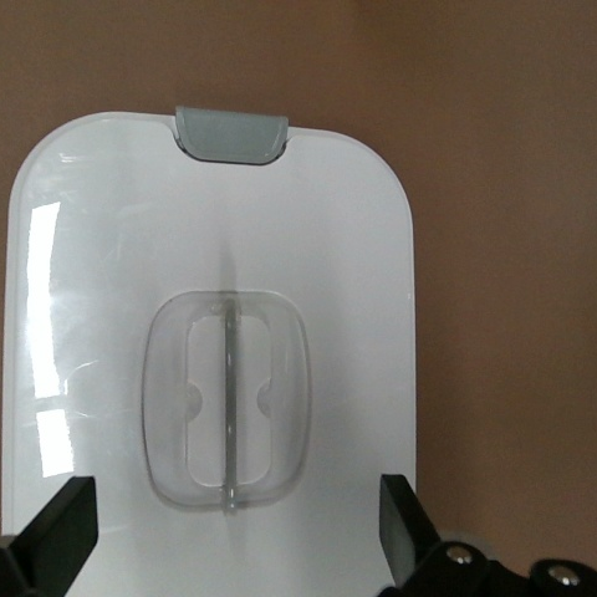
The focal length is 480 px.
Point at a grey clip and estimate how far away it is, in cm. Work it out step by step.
Location: (234, 137)
Endpoints: (178, 132), (284, 142)
Span in pixels = sqrt((284 - 178)^2 + (142 - 132)^2) = 106 px
Real span ≈ 6.1 cm
Depth = focal length * real span / span in pixels = 480 * 6.1 / 106 = 27.6 cm
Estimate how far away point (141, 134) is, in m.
0.265
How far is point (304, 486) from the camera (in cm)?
28.2
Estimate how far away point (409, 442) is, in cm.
29.9
